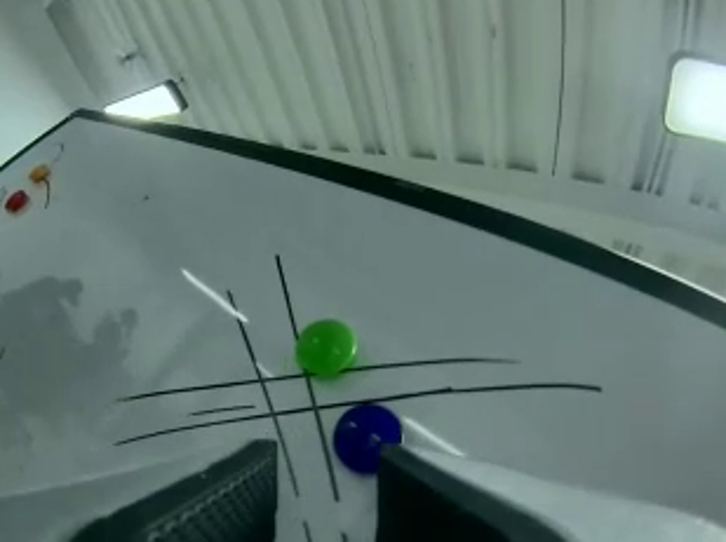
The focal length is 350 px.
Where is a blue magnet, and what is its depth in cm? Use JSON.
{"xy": [367, 432], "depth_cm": 14.0}
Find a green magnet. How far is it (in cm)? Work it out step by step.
Location: (327, 348)
Edge pixels: (294, 349), (355, 349)
Apparent size = 355 - 294 = 61 px
True size ≈ 2.9 cm
Distance = focal length · true size / apparent size = 350 · 2.9 / 61 = 16.6 cm
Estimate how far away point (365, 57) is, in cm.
143.3
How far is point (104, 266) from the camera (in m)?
0.24
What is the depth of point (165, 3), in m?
1.81
